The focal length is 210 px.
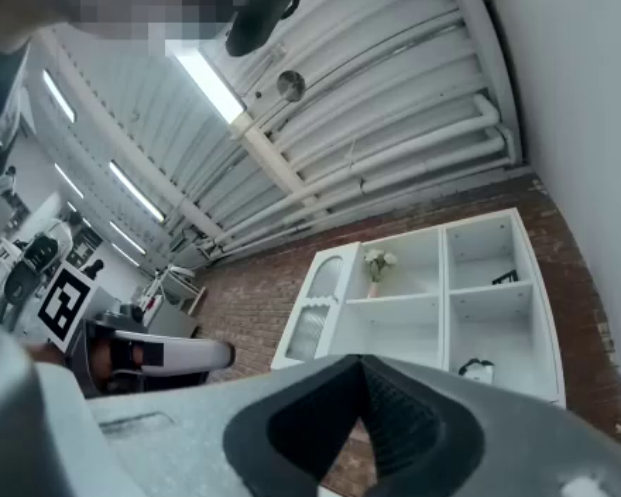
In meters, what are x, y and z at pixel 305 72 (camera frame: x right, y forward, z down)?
(-0.106, 1.426, -1.378)

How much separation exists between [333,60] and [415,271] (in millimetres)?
1598

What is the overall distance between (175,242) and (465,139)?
514.3 centimetres

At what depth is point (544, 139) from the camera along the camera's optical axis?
60.6 cm

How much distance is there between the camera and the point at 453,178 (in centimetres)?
115.0

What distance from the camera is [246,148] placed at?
2003mm

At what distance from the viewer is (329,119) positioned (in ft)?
5.324

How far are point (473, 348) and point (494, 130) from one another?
48.82 inches

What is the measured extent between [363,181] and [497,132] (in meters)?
0.985

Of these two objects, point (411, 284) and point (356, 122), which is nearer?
point (411, 284)

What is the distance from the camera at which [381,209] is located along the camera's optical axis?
1.674 metres

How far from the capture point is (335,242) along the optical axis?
1.864 m

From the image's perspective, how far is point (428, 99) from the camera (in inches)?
46.15

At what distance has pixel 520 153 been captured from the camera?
3.028 ft

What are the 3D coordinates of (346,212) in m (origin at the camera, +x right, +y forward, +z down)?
(0.312, 1.855, -0.321)

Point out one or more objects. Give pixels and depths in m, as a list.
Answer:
- shelf (445, 311): 0.536 m

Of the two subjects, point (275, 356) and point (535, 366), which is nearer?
point (535, 366)
